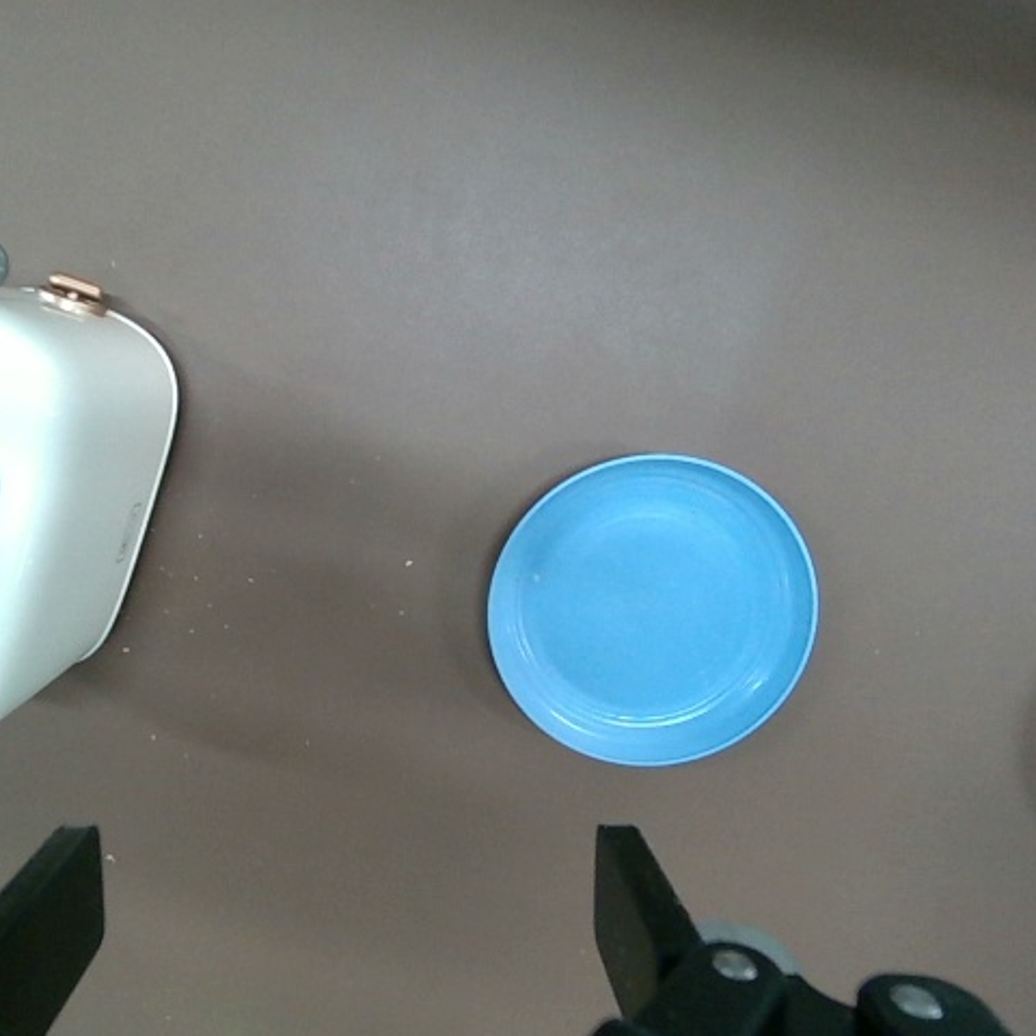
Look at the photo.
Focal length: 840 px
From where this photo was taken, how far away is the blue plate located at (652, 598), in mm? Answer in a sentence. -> The range from the camera to the blue plate located at (652, 598) is 529 mm.
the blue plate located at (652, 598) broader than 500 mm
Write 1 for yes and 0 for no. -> 0
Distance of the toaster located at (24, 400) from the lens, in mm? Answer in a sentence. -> The toaster located at (24, 400) appears at a camera distance of 366 mm.
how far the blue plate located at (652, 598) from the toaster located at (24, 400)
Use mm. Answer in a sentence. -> From the blue plate located at (652, 598) to the toaster located at (24, 400) it is 377 mm.
